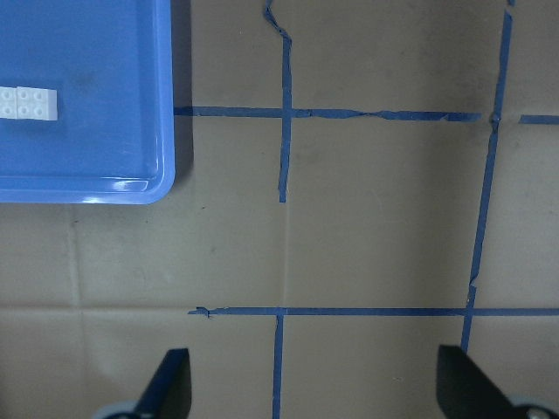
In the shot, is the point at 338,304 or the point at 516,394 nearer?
the point at 338,304

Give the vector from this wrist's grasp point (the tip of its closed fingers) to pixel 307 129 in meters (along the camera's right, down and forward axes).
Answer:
(0.018, -0.148, 0.296)

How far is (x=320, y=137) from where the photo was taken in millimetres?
459

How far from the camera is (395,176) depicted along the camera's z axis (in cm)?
47.2

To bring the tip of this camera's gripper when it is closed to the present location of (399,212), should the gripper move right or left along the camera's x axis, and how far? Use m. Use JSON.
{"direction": "right", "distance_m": 0.128}

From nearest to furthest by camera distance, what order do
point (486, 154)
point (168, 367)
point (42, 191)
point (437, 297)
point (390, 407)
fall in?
point (168, 367) < point (42, 191) < point (486, 154) < point (437, 297) < point (390, 407)

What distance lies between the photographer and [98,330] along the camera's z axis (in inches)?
19.84

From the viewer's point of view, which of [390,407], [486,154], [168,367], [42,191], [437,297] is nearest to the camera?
[168,367]

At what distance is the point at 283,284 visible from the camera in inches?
19.59

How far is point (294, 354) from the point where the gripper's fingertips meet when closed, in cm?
38.2

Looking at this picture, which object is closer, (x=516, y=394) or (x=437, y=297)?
(x=437, y=297)

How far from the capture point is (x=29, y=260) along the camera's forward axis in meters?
0.48

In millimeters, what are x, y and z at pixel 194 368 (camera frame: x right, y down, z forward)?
(-111, 204, 520)

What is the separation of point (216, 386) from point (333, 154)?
332 mm

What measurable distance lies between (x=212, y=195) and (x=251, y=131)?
0.09 m

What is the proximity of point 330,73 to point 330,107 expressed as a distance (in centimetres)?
3.6

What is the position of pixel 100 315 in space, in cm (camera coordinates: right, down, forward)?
(-22.3, 13.1, 50.0)

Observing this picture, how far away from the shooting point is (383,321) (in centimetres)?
51.3

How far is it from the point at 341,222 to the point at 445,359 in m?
0.35

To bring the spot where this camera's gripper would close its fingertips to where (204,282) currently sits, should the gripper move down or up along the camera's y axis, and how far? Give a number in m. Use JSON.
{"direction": "down", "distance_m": 0.031}

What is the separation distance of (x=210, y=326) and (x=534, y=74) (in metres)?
0.48

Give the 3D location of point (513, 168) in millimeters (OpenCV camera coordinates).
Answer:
(271, -48, 474)

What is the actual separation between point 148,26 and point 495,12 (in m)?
0.37

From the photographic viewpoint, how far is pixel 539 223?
0.49m

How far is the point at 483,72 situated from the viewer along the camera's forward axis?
1.471 feet

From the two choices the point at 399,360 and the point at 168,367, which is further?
the point at 399,360

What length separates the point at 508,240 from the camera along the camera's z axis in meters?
0.49
